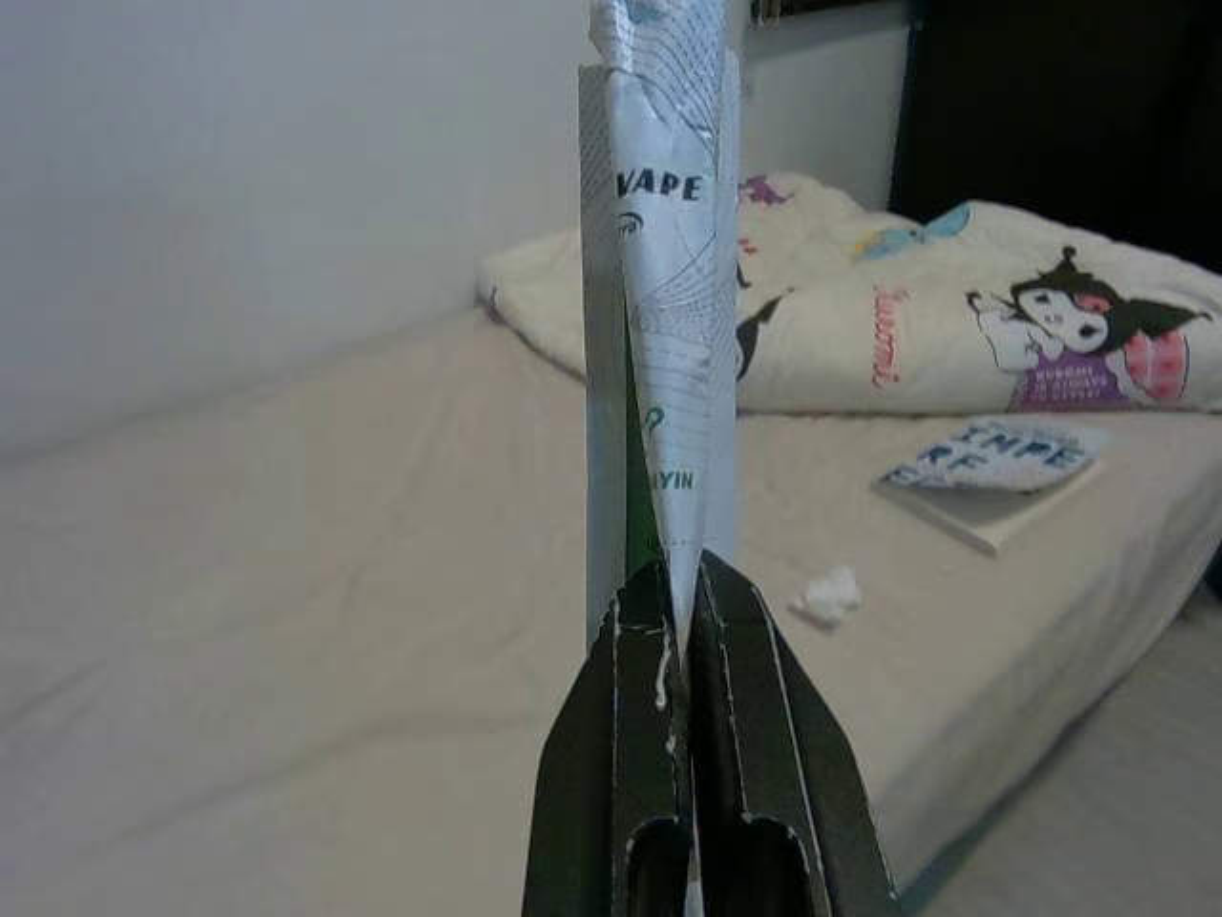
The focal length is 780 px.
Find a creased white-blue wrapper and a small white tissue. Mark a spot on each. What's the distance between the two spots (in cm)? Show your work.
Creased white-blue wrapper: pixel (659, 104), depth ≈ 10.6 cm
Small white tissue: pixel (829, 597), depth ≈ 67.2 cm
Gap across the image ≈ 24.2 cm
Depth gap = 67.2 - 10.6 = 56.6 cm
Total distance = √(gap across the image² + depth gap²) = √(24.2² + 56.6²) = 61.6 cm
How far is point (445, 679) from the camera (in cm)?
63.1
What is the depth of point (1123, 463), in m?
0.82
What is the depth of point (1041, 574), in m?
0.70
